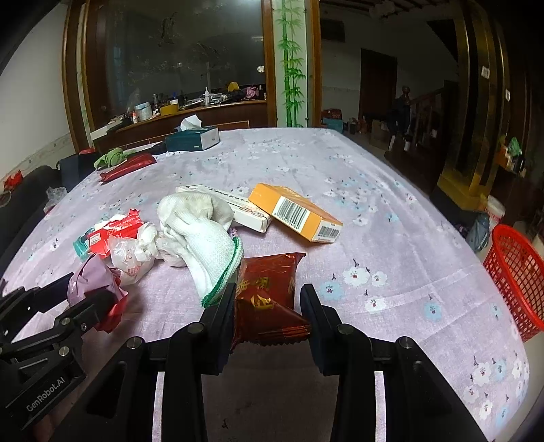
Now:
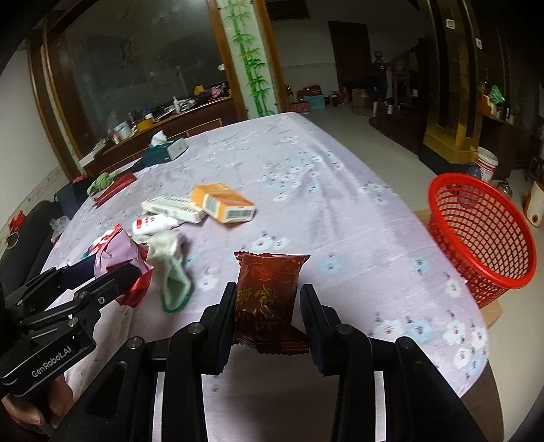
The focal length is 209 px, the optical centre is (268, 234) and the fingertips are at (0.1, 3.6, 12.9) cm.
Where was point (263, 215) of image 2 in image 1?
[346, 238]
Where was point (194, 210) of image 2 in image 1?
[260, 215]
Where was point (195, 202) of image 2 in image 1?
[257, 204]
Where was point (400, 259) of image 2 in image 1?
[483, 305]
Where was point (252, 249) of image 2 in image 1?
[344, 279]
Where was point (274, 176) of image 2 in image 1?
[343, 193]
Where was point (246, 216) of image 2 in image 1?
[332, 237]
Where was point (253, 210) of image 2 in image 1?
[339, 231]
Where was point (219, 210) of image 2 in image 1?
[307, 223]
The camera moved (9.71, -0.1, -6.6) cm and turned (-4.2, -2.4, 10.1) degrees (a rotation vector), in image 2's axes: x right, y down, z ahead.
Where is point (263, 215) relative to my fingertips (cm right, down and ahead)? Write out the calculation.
In image 1: (346, 238)
Lens distortion: small
Without the rotation = (346, 238) rotated by (4.2, 2.4, -10.1) degrees = (355, 208)
Parallax in x = 355 - 263 = 92 px
Pixels from centre = 355 - 268 = 87 px
Depth = (focal length × move right - pixels from centre × move ahead) / parallax = (209 × 9.71 - 87 × (-6.6)) / 92 = (2029.39 - (-574.2)) / 92 = 2603.59 / 92 = 28.3 cm
Right of the camera = (x - centre x) × depth / focal length = (263 - 268) × 28.3 / 209 = -0.7 cm
Down from the camera = (y - centre y) × depth / focal length = (215 - 234) × 28.3 / 209 = -2.6 cm
From the fingertips = (right, down, depth) - fingertips = (-0.7, -2.6, 28.3) - (0.1, 3.6, 12.9) = (-0.8, -6.2, 15.4) cm
Is that point where the fingertips would close? no
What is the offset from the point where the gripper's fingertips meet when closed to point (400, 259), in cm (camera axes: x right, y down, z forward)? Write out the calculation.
In image 1: (483, 305)
Lens distortion: too large to triangulate
Depth ≈ 17.2 cm
Right of the camera ≈ 12.8 cm
Down from the camera ≈ 2.3 cm
From the fingertips = (right, down, depth) - fingertips = (12.8, 2.3, 17.2) - (0.1, 3.6, 12.9) = (12.7, -1.3, 4.3) cm
Is that point where the fingertips would close? no
